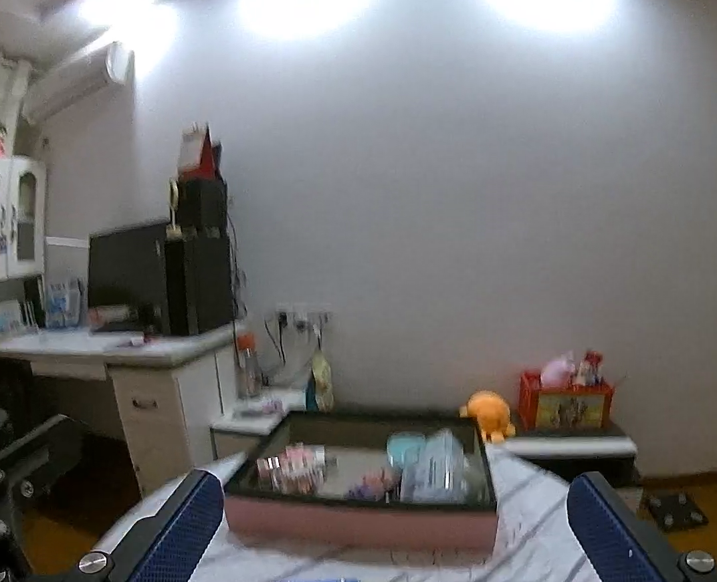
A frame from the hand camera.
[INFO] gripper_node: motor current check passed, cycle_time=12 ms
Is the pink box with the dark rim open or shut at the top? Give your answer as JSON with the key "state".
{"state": "open"}
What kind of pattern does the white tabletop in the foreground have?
Grey marble-like veins
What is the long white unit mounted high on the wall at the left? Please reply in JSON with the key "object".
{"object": "air conditioner"}
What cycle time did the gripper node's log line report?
The log line reported a cycle time of 12 ms.
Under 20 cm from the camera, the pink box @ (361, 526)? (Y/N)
N
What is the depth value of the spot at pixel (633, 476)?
104 cm
